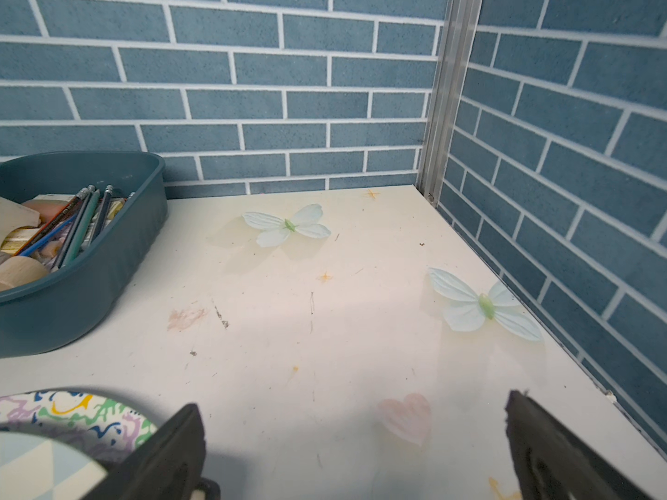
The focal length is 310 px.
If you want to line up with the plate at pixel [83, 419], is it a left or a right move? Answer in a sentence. To bring the tool in line with the plate at pixel [83, 419], nudge it left.
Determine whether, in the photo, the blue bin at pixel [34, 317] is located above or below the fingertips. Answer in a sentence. The blue bin at pixel [34, 317] appears above the fingertips in the photo.
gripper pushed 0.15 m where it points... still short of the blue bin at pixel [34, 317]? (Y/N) N.
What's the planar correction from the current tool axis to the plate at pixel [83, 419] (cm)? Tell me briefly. Move the gripper 16.5 cm left and 9.3 cm down.
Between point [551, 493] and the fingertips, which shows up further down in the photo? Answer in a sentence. Point [551, 493] is further down in the photo.
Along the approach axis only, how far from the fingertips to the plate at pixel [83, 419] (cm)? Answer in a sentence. To be level with the plate at pixel [83, 419], the gripper must still advance 6.0 cm.
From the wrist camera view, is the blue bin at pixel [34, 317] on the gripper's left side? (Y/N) Y.
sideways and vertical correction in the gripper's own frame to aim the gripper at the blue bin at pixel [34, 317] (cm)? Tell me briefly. Go 21.8 cm left and 5.6 cm down.
